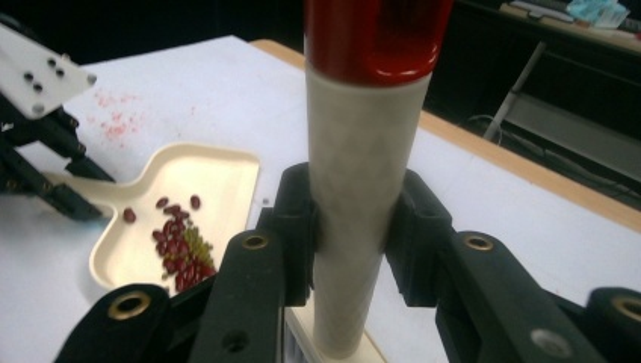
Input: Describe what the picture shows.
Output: A black gripper holds a white cylindrical object with a red top over a white table, while another gripper at the left is by a cream tray of dark red and green beans.
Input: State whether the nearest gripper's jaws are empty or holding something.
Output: They are holding something.
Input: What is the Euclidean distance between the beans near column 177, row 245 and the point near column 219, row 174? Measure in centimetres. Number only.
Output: 10.0
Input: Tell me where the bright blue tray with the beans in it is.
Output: The tray with the beans is cream, not blue, and it is on the left side of the table.
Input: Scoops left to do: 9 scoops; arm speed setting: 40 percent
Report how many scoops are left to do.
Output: There are 9 scoops left to do.
